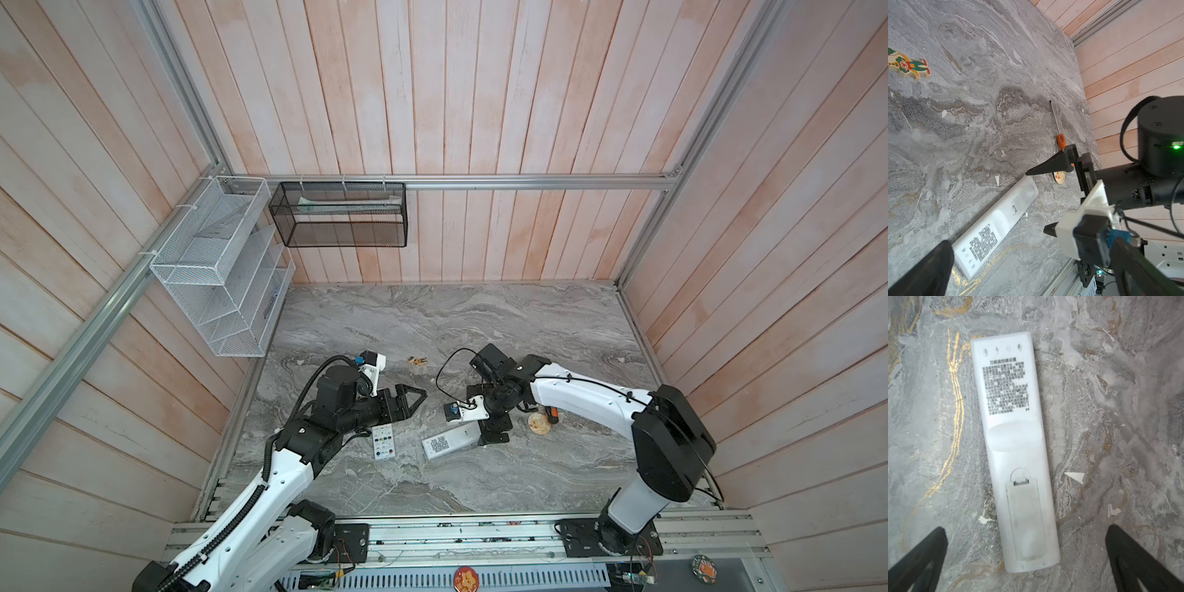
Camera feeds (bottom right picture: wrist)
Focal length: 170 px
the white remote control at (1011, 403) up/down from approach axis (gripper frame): 0.05 m up
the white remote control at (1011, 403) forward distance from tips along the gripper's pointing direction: 0.07 m
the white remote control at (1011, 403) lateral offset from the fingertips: 0.01 m left
